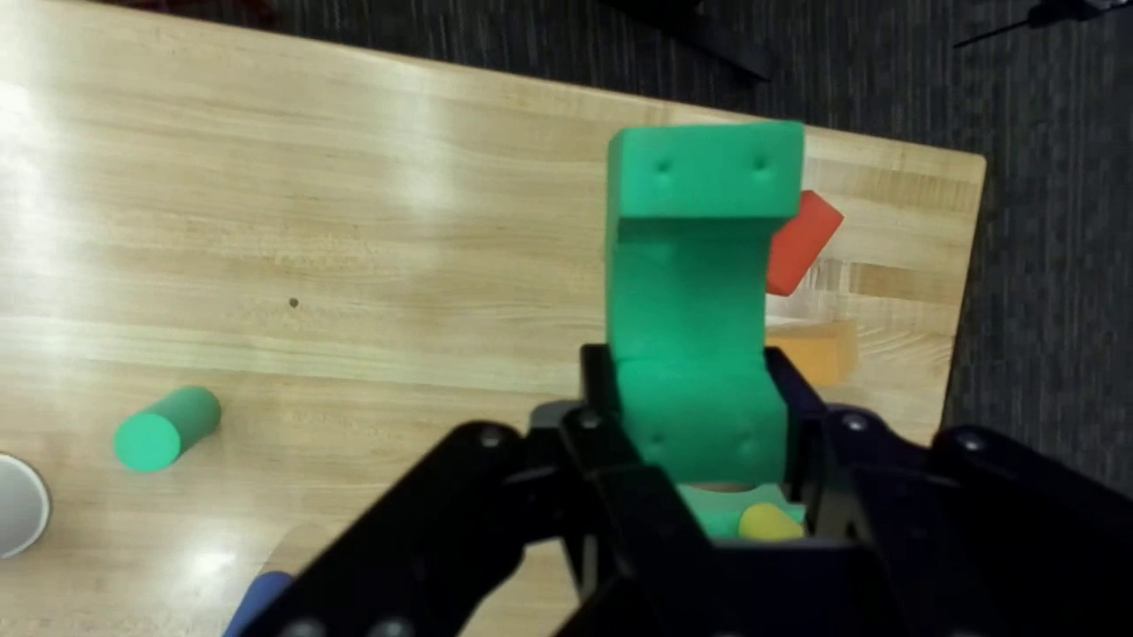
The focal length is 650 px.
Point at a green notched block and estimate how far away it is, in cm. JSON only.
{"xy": [705, 180], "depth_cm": 13.8}
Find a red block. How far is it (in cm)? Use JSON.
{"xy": [800, 240], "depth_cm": 49.0}
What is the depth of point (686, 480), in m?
0.145
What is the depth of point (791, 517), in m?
0.471
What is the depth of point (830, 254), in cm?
53.9
